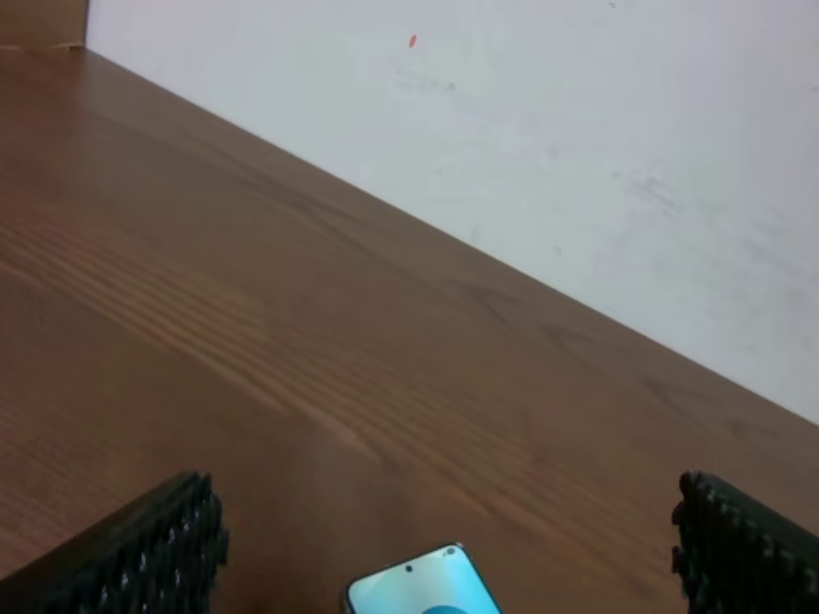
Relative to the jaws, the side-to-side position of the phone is 0.013 metres left.
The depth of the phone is 0.260 metres.
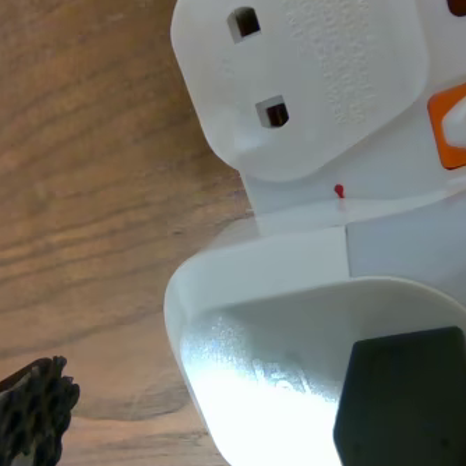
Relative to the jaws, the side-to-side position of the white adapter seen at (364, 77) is 0.018 metres right.
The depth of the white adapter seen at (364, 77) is 0.088 metres.
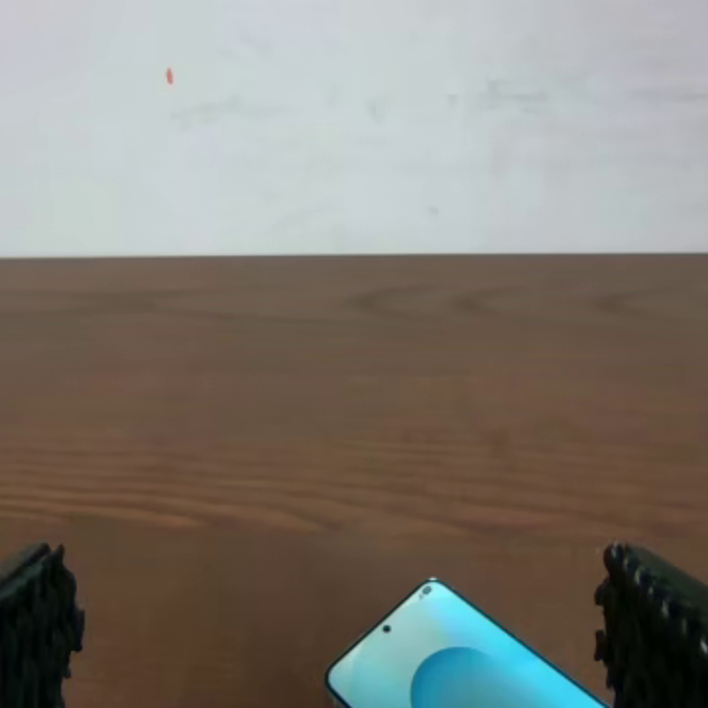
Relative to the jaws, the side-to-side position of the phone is 0.035 metres right.
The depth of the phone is 0.252 metres.
